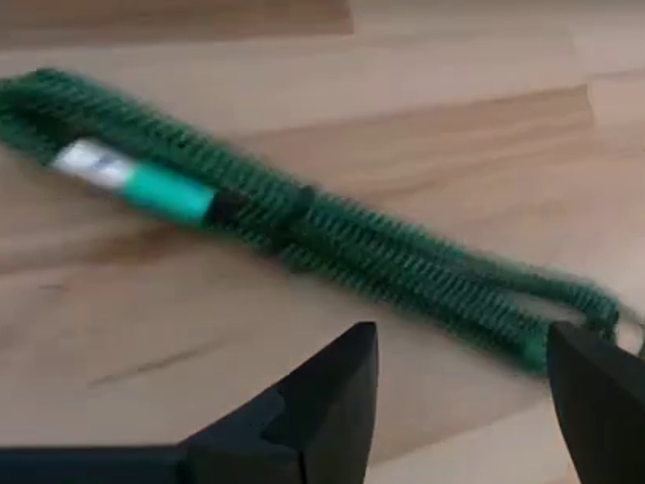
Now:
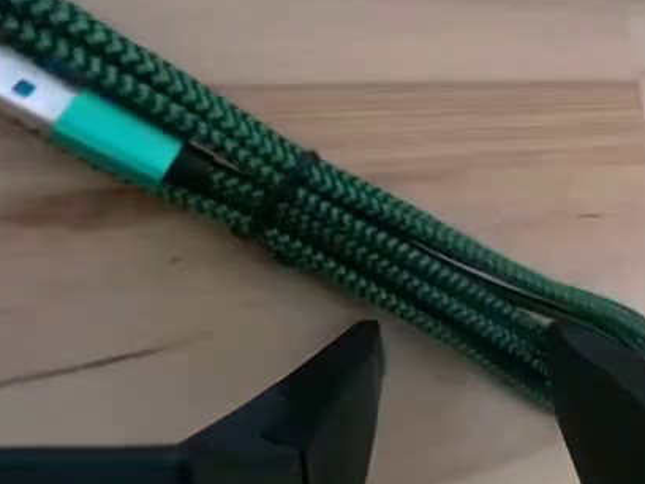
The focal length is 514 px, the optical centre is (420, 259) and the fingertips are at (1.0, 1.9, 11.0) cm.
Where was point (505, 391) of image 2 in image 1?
[487, 358]
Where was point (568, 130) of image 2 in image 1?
[529, 136]
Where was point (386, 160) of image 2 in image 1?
[378, 179]
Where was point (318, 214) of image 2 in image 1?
[323, 232]
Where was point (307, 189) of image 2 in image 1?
[311, 213]
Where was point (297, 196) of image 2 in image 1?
[305, 220]
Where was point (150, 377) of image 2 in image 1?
[202, 371]
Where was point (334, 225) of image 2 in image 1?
[337, 240]
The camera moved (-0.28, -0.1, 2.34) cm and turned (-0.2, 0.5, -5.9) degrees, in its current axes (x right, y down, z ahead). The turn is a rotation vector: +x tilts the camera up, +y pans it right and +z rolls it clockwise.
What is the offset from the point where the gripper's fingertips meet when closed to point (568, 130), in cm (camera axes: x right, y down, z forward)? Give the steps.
In image 1: (529, 136)
Lens distortion: small
With the camera's turn undone = (529, 136) rotated by (0.2, -0.5, 5.9) degrees = (537, 146)
Disparity in x = 537 - 568 = -31 px
Pixels from centre = 537 - 420 = 117 px
Depth = (focal length * move right - pixels from centre * move ahead) / disparity = (514 * (-0.28) - 117 * 2.34) / (-31) = (-143.92 - 273.78) / (-31) = -417.7 / (-31) = 13.5 cm
Right of the camera = (x - centre x) * depth / focal length = (568 - 420) * 13.5 / 514 = 3.9 cm
Down from the camera = (y - centre y) * depth / focal length = (130 - 259) * 13.5 / 514 = -3.4 cm
From the fingertips = (right, down, depth) - fingertips = (3.9, -3.4, 13.5) - (1.0, 1.9, 11.0) = (2.9, -5.3, 2.5) cm
Is that point where the fingertips would close? no
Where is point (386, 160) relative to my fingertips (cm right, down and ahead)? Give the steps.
In image 1: (378, 179)
Lens distortion: small
With the camera's turn undone = (378, 179) rotated by (0.2, -0.5, 5.9) degrees = (382, 173)
Disparity in y = 173 - 160 = 13 px
Pixels from centre = 173 - 259 = -86 px
Depth = (focal length * move down - pixels from centre * move ahead) / disparity = (514 * (-0.1) - (-86) * 2.34) / 13 = (-51.4 - (-201.24)) / 13 = 149.84 / 13 = 11.5 cm
Right of the camera = (x - centre x) * depth / focal length = (386 - 420) * 11.5 / 514 = -0.8 cm
Down from the camera = (y - centre y) * depth / focal length = (160 - 259) * 11.5 / 514 = -2.2 cm
From the fingertips = (right, down, depth) - fingertips = (-0.8, -2.2, 11.5) - (1.0, 1.9, 11.0) = (-1.8, -4.1, 0.5) cm
Is that point where the fingertips would close? no
